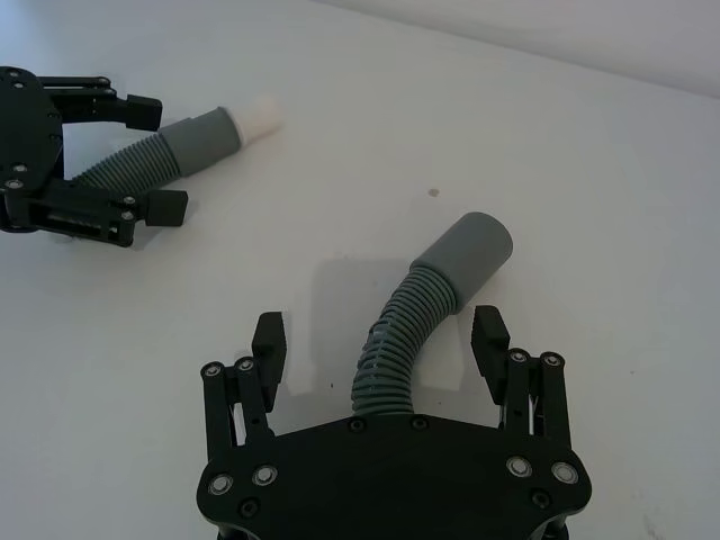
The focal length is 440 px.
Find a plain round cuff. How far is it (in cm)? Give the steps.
Position in the image: (467, 253)
Edges: (444, 234), (487, 280)
Size in the image = √((487 - 444)² + (280 - 234)²) = 63 px
Actual size ≈ 2.6 cm
Distance from the camera = focal length · actual size / size in the image = 440 · 2.6 / 63 = 18.2 cm
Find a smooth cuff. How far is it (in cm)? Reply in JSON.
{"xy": [204, 135], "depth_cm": 23.2}
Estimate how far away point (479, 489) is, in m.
0.099
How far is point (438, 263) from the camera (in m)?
0.171
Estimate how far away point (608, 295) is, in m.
0.203
